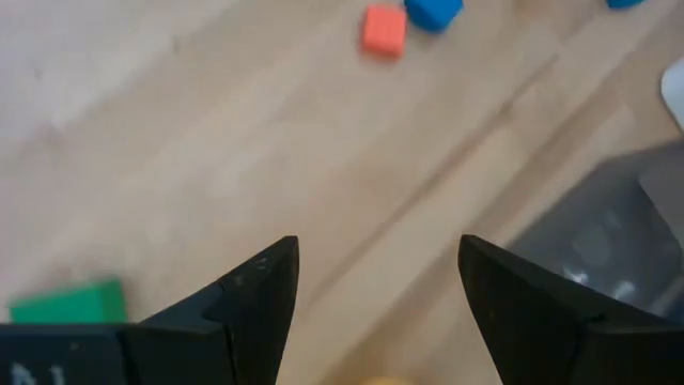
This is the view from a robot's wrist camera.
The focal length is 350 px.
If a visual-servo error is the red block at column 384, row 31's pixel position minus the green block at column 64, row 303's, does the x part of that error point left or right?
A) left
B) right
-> B
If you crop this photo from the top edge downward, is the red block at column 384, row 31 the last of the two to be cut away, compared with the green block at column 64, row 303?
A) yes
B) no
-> B
